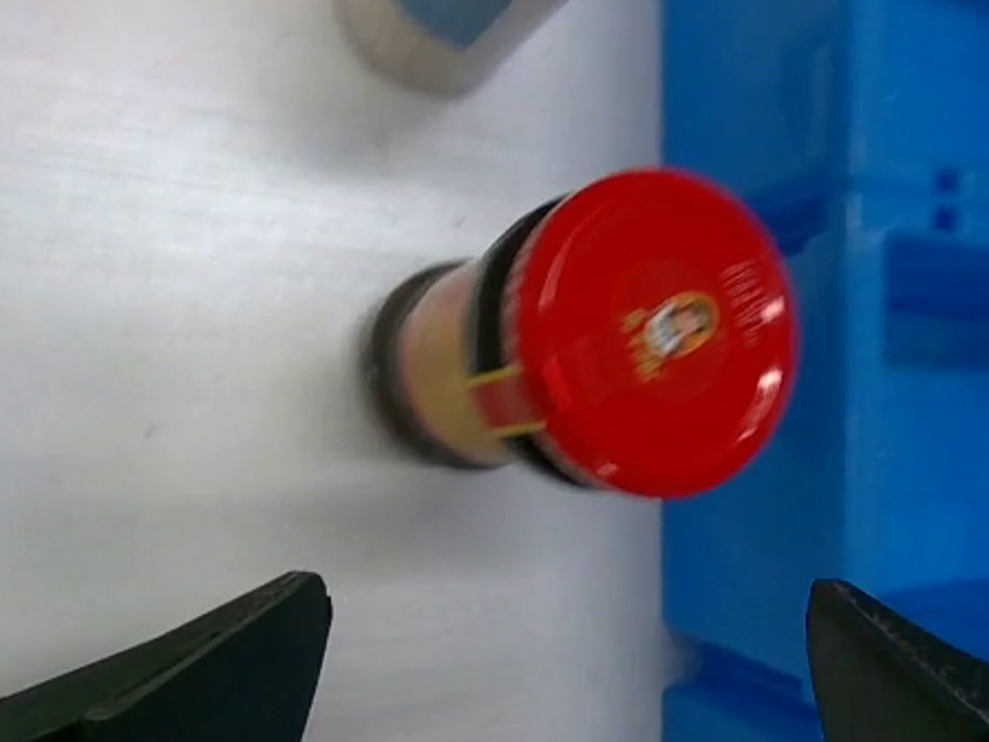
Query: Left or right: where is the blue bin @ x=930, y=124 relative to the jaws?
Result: right
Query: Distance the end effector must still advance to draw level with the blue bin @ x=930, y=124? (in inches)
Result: around 11.5 in
